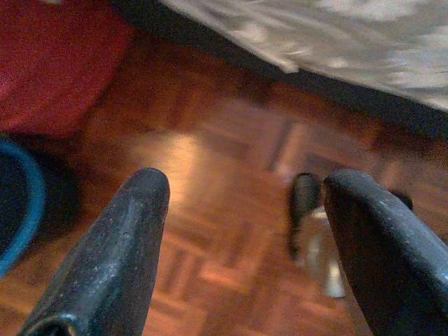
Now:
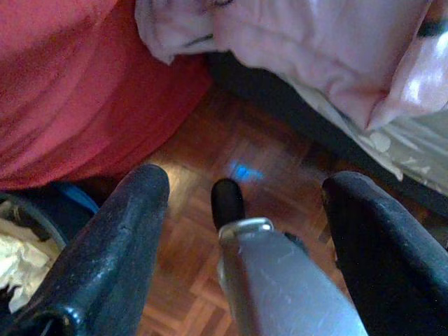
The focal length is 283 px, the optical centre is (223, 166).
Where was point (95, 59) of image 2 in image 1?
out of view
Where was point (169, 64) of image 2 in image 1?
out of view
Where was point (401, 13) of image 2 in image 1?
out of view
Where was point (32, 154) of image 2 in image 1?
out of view
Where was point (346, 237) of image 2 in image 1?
on the gripper
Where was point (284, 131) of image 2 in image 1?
[213, 65]
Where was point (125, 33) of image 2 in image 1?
out of view
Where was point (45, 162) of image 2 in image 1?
out of view
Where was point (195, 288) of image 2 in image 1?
hidden
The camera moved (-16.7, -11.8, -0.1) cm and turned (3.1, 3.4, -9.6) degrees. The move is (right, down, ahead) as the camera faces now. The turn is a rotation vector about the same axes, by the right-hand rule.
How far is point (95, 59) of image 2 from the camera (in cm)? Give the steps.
In image 1: out of view, so can't triangulate
Estimated depth ≈ 30.6 cm
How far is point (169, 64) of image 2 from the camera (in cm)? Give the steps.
In image 1: out of view, so can't triangulate
Estimated depth ≈ 42.2 cm
